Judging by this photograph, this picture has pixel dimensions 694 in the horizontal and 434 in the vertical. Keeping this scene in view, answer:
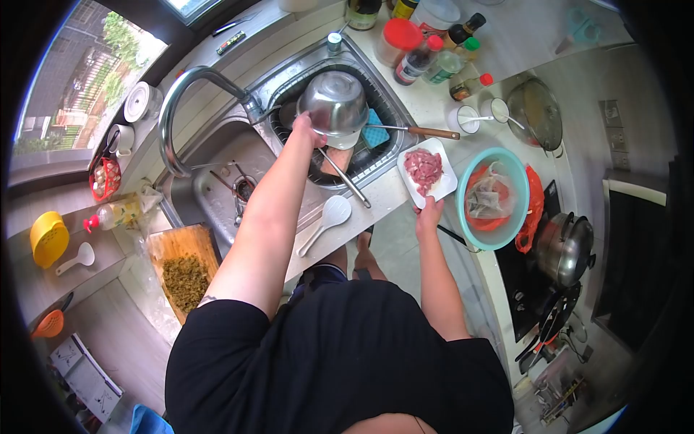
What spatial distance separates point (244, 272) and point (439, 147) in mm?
566

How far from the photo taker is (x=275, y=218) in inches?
12.57

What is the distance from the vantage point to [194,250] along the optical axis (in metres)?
0.553

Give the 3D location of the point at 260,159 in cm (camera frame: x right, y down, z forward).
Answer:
(-30.5, -19.3, 73.6)

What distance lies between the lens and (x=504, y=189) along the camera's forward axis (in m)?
0.555

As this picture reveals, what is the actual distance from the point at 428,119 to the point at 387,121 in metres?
0.121

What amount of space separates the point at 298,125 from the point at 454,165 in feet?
1.442

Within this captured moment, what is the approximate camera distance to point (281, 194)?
344 mm

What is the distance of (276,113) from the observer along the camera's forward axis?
1.907 feet

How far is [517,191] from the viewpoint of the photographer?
1.735 feet

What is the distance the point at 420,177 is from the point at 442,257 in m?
0.215

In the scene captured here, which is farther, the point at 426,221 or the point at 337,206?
the point at 337,206

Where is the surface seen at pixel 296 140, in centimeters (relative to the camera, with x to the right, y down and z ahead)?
(-10.0, -14.8, 42.7)

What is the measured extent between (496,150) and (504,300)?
2.108 ft

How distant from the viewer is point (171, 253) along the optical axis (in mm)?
546

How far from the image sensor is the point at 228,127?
67.5cm

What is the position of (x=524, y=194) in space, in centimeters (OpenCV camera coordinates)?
(55.8, -5.7, 52.3)

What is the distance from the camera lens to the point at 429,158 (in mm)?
538

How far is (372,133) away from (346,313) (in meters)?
0.513

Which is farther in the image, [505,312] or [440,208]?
[505,312]

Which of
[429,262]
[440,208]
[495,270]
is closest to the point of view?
[429,262]

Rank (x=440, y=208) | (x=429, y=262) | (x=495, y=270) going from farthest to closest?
(x=495, y=270) → (x=440, y=208) → (x=429, y=262)
